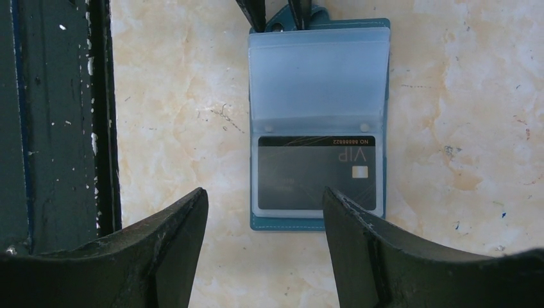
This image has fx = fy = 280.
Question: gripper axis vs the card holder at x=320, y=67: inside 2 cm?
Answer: No.

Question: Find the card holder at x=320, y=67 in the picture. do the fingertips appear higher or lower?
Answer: Lower.

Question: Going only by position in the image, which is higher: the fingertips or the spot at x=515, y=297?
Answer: The fingertips.

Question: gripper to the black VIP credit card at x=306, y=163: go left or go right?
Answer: right

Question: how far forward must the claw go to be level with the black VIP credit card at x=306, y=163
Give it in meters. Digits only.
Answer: 0.05

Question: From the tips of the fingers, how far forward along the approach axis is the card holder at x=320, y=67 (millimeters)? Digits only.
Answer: 91

